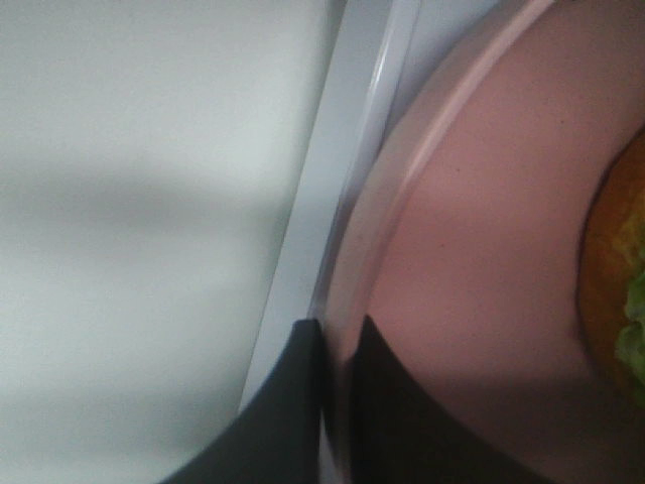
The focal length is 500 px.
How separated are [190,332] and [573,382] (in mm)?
125

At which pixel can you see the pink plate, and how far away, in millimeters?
[474, 232], 124 millimeters

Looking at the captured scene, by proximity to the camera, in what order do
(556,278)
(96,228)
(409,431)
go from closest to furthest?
(409,431)
(556,278)
(96,228)

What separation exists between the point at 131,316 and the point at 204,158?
2.31 inches

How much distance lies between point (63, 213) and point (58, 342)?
42mm

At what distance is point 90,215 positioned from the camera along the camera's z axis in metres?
0.16

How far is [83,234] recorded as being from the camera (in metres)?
0.16

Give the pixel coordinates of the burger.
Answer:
[617, 291]

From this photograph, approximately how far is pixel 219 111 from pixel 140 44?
1.20 inches

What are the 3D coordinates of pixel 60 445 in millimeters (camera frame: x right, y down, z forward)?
(-88, 75, 171)

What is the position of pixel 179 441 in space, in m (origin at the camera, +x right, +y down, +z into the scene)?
(-0.054, 0.082, 0.192)

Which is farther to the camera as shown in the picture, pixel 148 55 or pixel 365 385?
pixel 148 55

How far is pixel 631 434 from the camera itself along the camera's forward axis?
15.0cm

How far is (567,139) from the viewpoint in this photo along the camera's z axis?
125 millimetres

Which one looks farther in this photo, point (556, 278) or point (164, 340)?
point (164, 340)

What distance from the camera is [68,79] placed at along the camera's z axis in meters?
0.15

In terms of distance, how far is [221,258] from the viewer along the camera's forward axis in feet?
0.60

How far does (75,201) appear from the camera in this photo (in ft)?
0.51

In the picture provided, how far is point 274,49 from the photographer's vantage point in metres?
0.17
